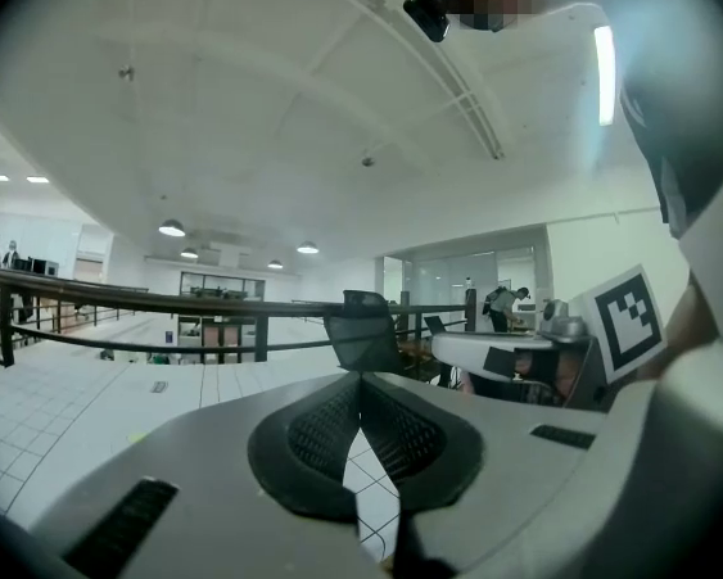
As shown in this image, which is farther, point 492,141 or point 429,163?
point 429,163

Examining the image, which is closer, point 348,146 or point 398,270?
point 348,146

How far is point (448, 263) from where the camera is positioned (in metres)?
4.782

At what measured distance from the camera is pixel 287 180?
3.378m

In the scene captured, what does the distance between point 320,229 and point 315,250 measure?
1321 mm

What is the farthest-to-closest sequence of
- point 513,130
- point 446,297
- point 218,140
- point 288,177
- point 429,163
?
point 446,297 → point 288,177 → point 429,163 → point 218,140 → point 513,130

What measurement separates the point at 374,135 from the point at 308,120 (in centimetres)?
98.1

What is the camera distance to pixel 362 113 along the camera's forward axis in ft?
6.506

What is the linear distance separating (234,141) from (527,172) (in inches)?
178.08

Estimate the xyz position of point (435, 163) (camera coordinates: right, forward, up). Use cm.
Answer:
(135.7, 295.2, 225.4)

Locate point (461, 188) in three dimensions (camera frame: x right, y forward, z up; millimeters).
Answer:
(1720, 2827, 1710)

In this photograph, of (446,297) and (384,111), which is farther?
(446,297)

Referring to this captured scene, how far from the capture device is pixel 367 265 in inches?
180.50

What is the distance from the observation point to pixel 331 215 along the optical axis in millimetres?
4792

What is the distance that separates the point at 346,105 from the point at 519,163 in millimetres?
2650

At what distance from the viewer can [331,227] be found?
536.1 cm

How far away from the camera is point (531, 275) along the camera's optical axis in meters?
3.430

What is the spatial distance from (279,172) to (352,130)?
65.06 inches

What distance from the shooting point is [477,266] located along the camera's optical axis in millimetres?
4286

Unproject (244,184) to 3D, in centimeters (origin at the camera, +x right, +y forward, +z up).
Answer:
(-238.7, 324.0, 212.2)

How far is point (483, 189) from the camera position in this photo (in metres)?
2.572

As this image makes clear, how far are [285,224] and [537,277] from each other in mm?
6342

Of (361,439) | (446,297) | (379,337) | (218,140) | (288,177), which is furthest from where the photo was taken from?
(446,297)
